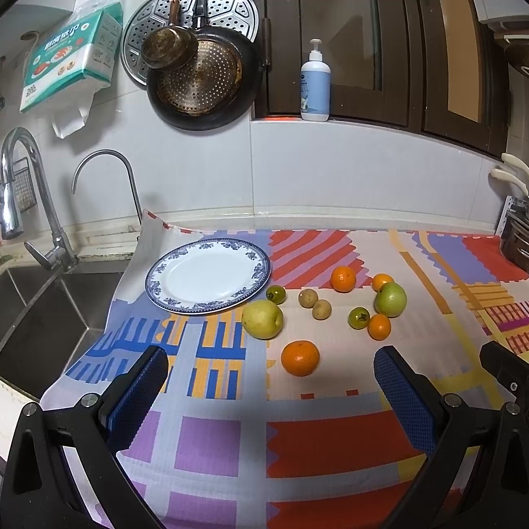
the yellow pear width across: 5.1 centimeters
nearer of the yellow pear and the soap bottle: the yellow pear
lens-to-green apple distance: 31.6 centimeters
